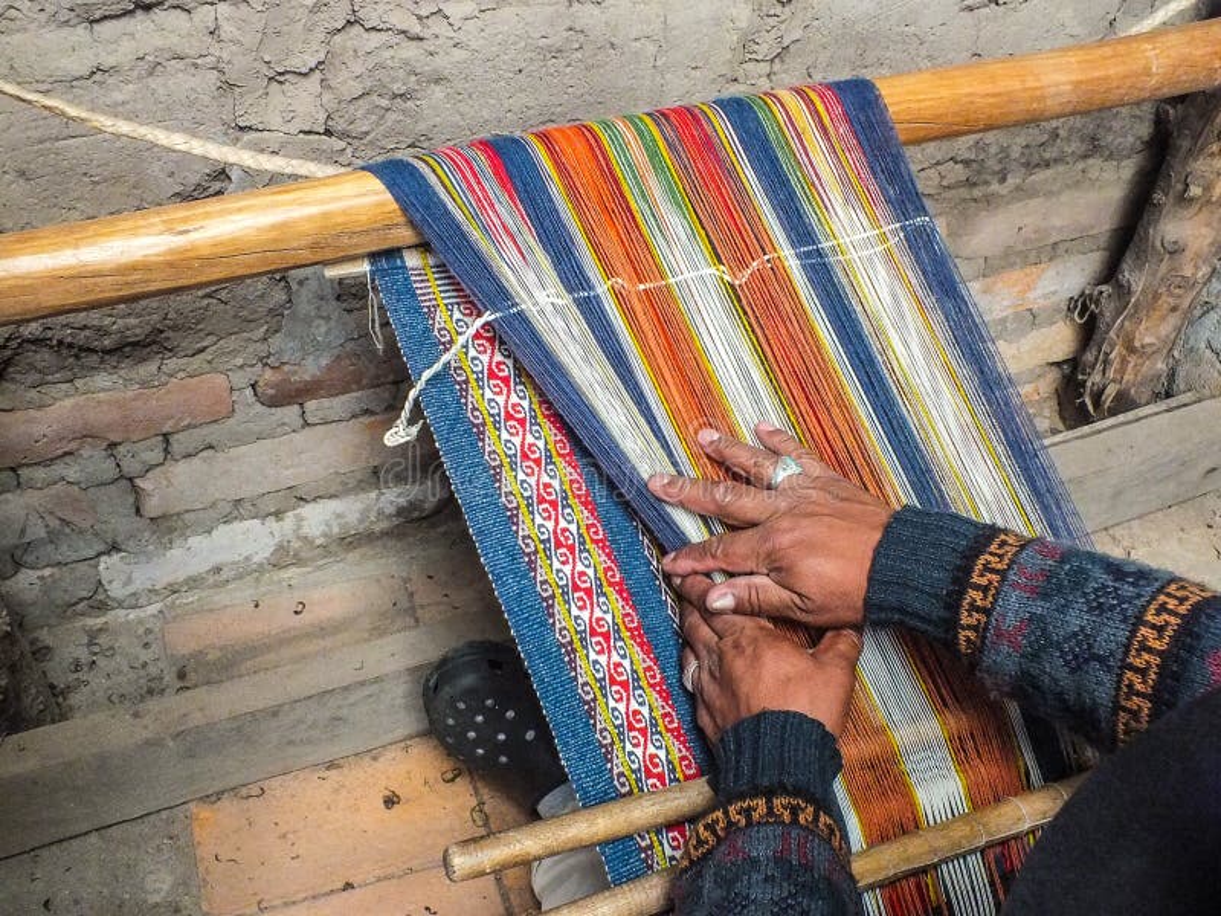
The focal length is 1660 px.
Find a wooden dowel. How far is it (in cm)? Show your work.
Position in the image: (576, 831)
Edge pixels: (447, 864), (713, 794)
Apparent size = √((713 − 447)² + (864 − 794)²) = 275 px
Physical size ≈ 18.0 cm
Depth = focal length × physical size ÷ apparent size = 1660 × 18.0 ÷ 275 = 108.7 cm
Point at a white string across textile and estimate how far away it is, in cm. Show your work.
Position in the image: (608, 286)
Edge pixels: (379, 350), (924, 217)
Apparent size = √((924 − 379)² + (350 − 217)²) = 561 px
Physical size ≈ 42.1 cm
Depth = focal length × physical size ÷ apparent size = 1660 × 42.1 ÷ 561 = 124.6 cm
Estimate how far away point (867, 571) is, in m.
1.118
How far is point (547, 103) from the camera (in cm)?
149.9
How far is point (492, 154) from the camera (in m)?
1.198
